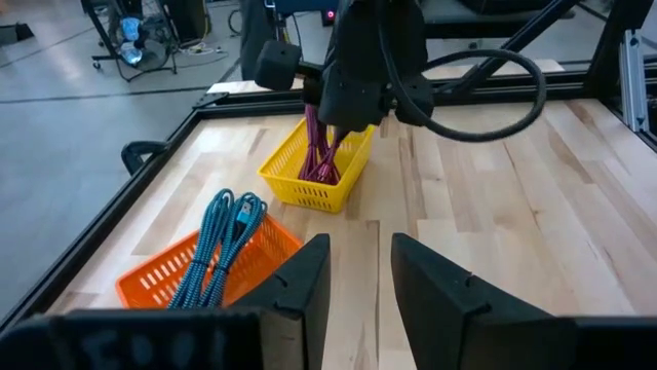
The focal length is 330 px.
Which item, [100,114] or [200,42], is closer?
[100,114]

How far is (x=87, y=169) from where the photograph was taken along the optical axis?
2258mm

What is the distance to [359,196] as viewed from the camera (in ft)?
1.461

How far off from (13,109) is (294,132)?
4203 millimetres

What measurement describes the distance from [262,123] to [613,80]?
24.43 inches

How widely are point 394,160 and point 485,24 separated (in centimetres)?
86.3

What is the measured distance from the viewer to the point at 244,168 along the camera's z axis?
531 mm

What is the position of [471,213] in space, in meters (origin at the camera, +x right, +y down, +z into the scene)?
(0.167, 0.029, 0.396)

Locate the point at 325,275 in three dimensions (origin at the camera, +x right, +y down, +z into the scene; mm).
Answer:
(-1, 22, 85)

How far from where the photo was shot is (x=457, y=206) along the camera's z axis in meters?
0.408

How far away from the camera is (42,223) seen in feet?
6.105

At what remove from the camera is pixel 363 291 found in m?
0.335

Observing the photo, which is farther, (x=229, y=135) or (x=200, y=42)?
(x=200, y=42)

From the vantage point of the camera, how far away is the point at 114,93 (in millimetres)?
3320

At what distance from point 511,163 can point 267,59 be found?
352mm

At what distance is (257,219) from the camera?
34.4 cm

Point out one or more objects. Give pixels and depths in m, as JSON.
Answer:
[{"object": "orange bin", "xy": [155, 283], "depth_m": 0.335}]

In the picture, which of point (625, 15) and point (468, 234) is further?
point (625, 15)
